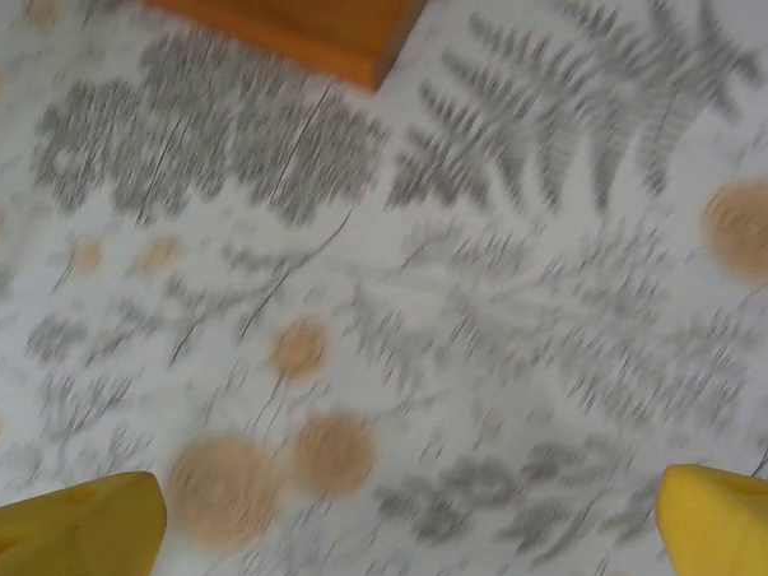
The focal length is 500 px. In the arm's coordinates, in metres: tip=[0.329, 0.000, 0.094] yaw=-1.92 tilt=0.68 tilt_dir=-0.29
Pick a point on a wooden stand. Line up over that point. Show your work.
Wooden stand: at (301, 32)
Where the gripper would land: (420, 465)
Error right in the image ≈ -0.041 m
Error up in the image ≈ 0.160 m
Image right, in the arm's axes = (cos(yaw), sin(yaw)) = (cos(-1.92), sin(-1.92)) = (-0.342, -0.940)
Image up, in the arm's axes = (-sin(yaw), cos(yaw)) = (0.940, -0.342)
Move = error right × image right + error up × image up = -0.041 × (-0.342, -0.940) + 0.160 × (0.940, -0.342) = (0.164, -0.016) m
Goal = tip + move = (0.329, 0.000) + (0.164, -0.016) = (0.493, -0.016) m
Length of the move = √(0.164² + (-0.016)²) = 0.165 m
Lined up to begin with (within 0.02 m)? 0.165 ≥ 0.02, so no
